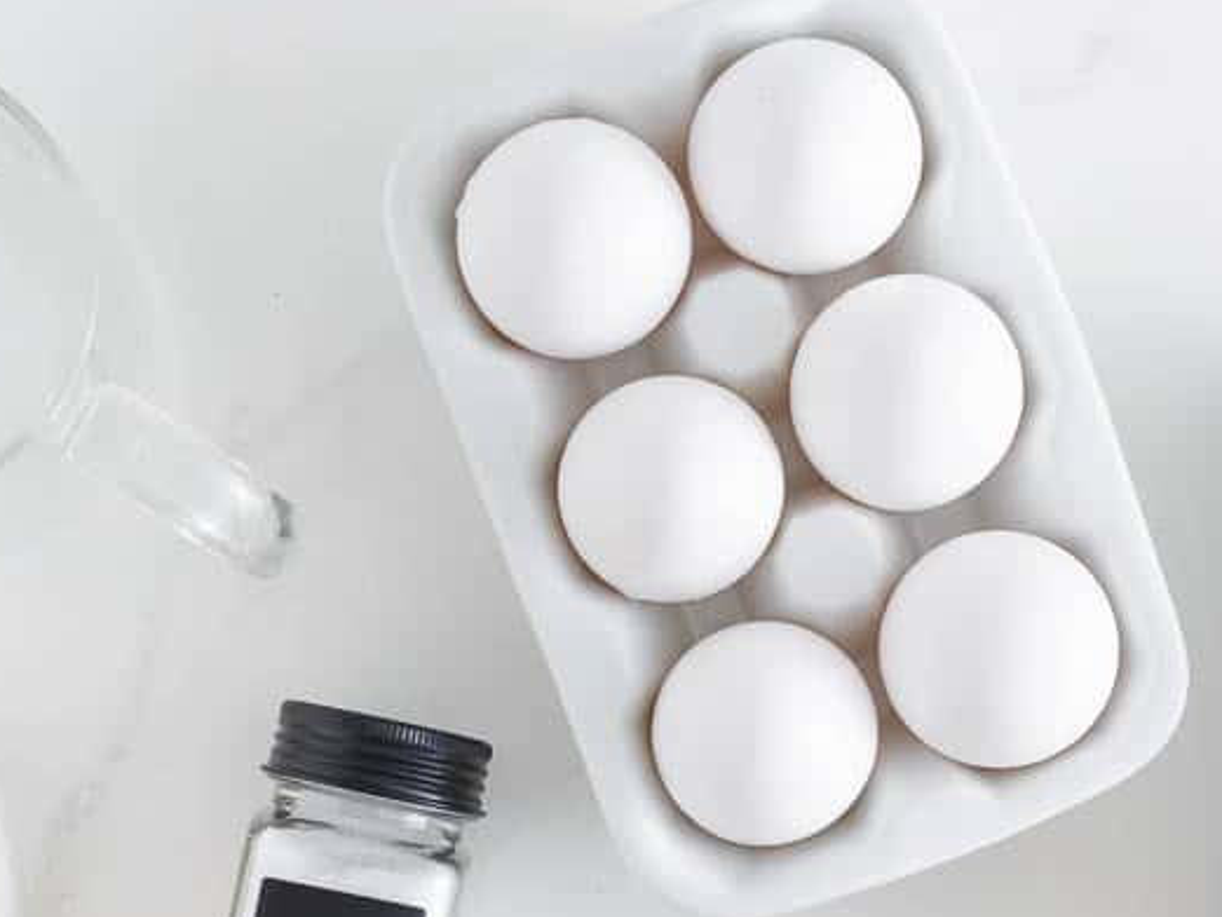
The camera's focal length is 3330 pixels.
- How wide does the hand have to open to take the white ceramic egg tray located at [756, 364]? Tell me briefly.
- Roughly 11.1 cm.
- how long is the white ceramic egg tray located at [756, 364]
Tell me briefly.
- Roughly 16.0 cm.
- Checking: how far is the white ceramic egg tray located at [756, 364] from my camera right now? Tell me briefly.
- Around 61.1 cm.
